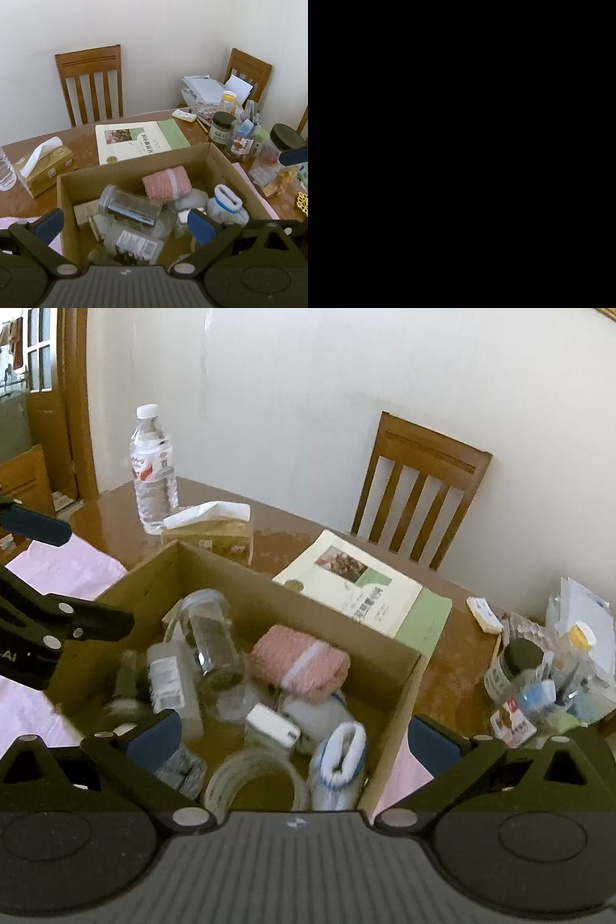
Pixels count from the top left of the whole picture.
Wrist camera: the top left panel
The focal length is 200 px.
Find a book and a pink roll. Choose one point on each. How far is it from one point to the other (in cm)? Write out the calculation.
Book: pixel (136, 142), depth ≈ 50.3 cm
Pink roll: pixel (167, 182), depth ≈ 33.1 cm
Difference in the image plane ≈ 9.6 cm
Depth difference = 50.3 − 33.1 = 17.2 cm
Straight-line distance = √(difference in the image plane² + depth difference²) = √(9.6² + 17.2²) = 19.7 cm
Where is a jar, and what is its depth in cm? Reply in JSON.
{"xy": [129, 206], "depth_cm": 28.9}
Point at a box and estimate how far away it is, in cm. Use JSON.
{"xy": [63, 197], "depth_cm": 29.7}
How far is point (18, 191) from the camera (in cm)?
42.8
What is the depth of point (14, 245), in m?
0.081
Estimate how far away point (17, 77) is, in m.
0.991
